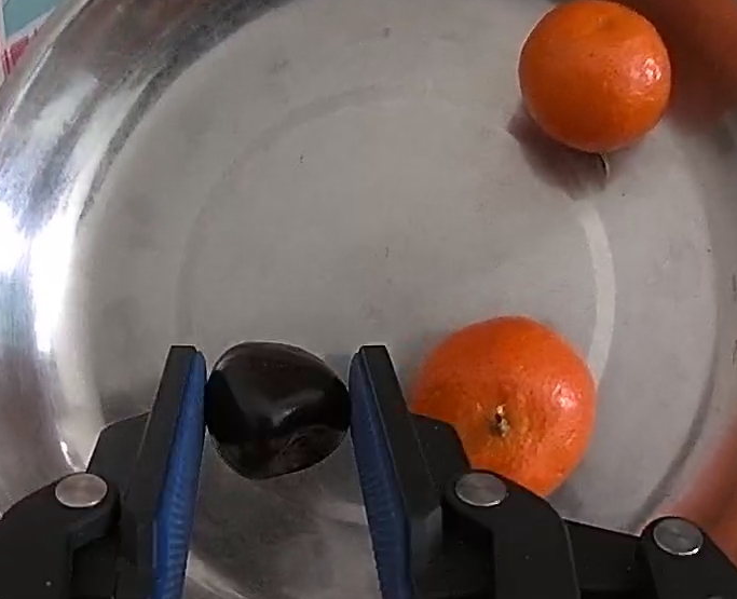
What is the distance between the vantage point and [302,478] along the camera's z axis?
0.546 ft

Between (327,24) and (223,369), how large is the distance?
0.108 meters

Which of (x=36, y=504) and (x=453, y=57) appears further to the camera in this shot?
(x=453, y=57)

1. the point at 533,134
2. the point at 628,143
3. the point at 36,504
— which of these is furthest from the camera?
the point at 533,134

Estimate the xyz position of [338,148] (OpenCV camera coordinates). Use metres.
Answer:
(-0.008, -0.041, 0.175)

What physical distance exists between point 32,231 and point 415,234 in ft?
0.354

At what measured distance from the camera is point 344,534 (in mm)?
163

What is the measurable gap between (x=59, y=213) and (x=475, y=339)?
0.402 feet

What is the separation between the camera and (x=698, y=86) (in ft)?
0.487

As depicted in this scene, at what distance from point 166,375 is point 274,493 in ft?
0.228

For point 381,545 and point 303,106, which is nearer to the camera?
point 381,545

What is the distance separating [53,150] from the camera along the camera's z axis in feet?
0.559

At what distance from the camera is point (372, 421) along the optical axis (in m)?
0.103

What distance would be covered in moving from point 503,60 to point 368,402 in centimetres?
10.7

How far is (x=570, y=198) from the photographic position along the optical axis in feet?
0.534

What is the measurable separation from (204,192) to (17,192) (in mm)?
54

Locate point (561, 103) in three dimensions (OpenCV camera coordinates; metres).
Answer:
(0.045, -0.043, 0.141)

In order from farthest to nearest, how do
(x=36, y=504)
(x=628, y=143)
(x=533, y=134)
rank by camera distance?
1. (x=533, y=134)
2. (x=628, y=143)
3. (x=36, y=504)

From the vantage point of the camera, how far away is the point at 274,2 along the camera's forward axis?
0.177 m

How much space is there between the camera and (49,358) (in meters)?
0.173

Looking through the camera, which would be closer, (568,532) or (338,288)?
(568,532)

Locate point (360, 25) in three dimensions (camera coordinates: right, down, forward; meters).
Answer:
(-0.001, -0.077, 0.176)

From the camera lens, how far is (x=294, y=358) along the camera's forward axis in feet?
0.409
